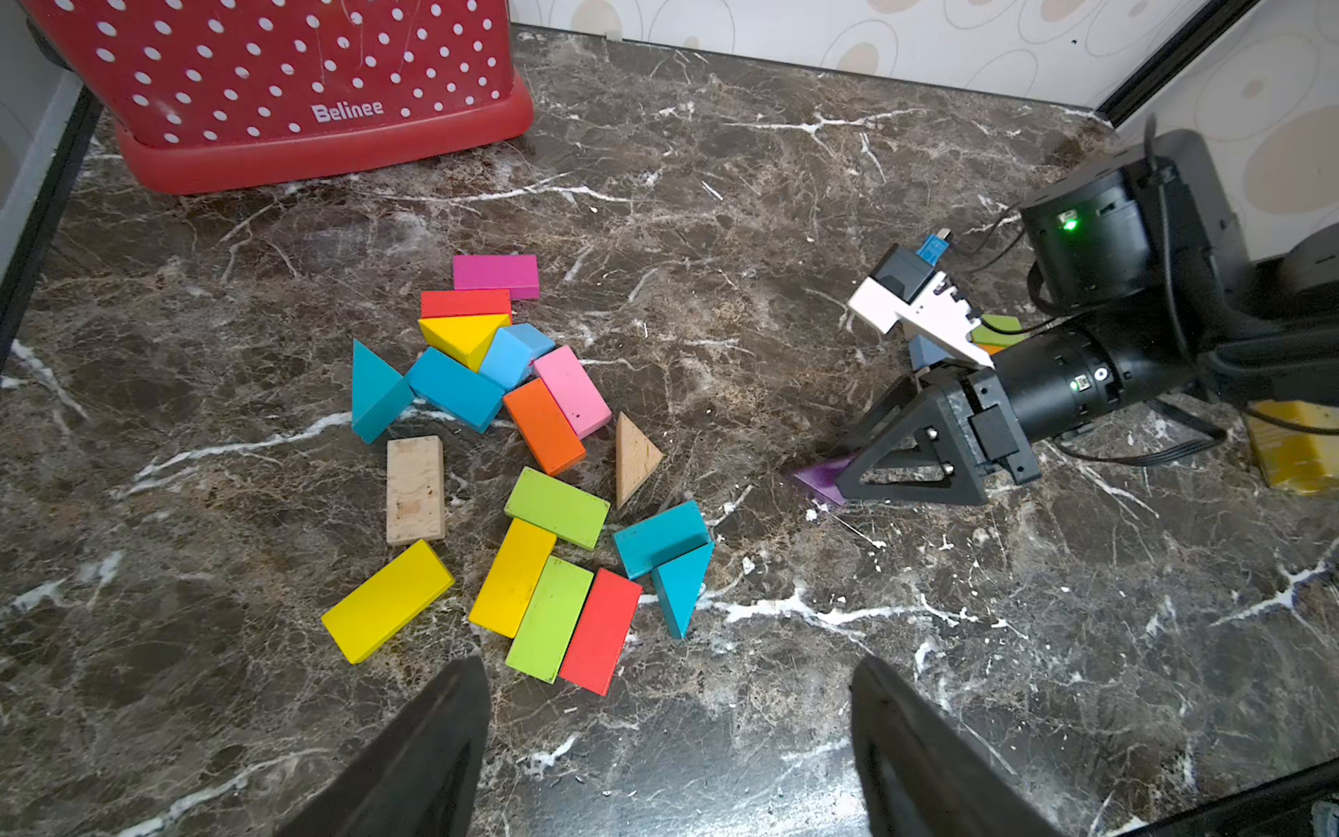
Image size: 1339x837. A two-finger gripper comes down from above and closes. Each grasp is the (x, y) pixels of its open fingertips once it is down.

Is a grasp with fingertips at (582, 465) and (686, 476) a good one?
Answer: Yes

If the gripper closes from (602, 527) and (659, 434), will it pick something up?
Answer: Yes

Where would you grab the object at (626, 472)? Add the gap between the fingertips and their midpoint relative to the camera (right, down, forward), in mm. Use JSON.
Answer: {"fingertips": [[600, 465], [670, 466]], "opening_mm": 49, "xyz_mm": [-19, 31, 326]}

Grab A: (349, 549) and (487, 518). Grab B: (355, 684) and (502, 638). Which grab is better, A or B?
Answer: A

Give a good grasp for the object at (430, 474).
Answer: [[370, 537], [472, 557]]

